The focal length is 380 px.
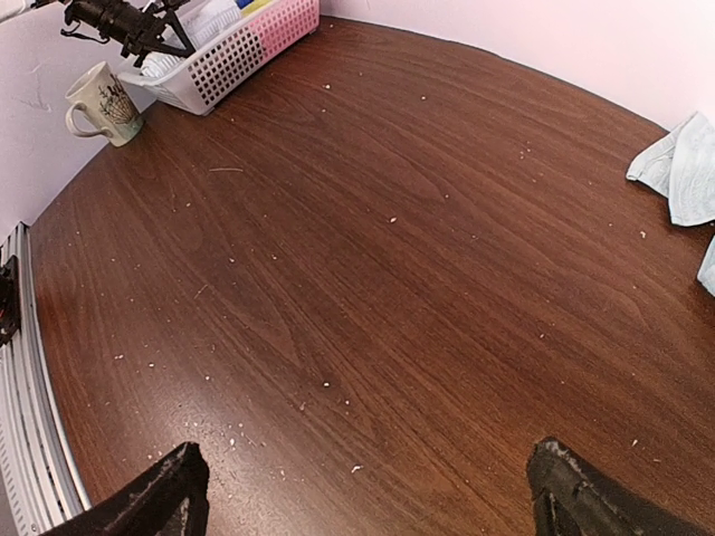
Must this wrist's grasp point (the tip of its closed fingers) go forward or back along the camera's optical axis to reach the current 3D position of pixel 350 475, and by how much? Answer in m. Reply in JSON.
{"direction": "forward", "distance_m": 0.142}

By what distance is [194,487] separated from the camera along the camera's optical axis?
8.4 cm

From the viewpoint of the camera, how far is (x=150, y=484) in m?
0.066

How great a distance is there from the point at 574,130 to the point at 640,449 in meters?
0.307

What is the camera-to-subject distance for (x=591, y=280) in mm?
259

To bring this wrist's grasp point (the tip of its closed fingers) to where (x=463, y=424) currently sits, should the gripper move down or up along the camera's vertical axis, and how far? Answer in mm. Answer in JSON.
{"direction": "down", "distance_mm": 53}

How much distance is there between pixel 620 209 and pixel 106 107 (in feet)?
2.370

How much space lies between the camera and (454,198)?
0.328 meters

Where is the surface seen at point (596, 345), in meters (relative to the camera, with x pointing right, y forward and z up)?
(0.169, 0.235, -0.058)

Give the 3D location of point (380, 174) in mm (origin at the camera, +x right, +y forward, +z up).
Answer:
(17, 362, 89)

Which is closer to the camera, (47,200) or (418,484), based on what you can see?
(418,484)

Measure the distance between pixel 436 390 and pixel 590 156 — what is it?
26.6 cm

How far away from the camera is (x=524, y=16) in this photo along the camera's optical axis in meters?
0.352

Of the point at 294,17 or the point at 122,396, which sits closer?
the point at 122,396

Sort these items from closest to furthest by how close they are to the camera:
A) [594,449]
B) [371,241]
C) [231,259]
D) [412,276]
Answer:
[594,449] → [412,276] → [371,241] → [231,259]

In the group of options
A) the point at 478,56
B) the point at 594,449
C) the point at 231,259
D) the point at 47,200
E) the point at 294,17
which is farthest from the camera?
the point at 47,200

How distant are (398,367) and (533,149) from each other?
0.246m

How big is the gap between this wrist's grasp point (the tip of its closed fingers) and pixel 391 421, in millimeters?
165

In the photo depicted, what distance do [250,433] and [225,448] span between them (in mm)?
27

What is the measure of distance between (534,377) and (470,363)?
0.155 feet

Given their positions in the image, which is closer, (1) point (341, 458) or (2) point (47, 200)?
(1) point (341, 458)

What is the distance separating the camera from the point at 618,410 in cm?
20.8

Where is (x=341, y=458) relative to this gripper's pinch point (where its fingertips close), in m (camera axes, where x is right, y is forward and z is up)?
(-0.017, 0.150, -0.080)

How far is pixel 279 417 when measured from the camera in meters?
0.267

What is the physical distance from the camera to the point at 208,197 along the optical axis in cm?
41.3

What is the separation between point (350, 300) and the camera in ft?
0.992

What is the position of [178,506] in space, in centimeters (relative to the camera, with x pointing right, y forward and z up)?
(-4.7, 7.5, -6.1)
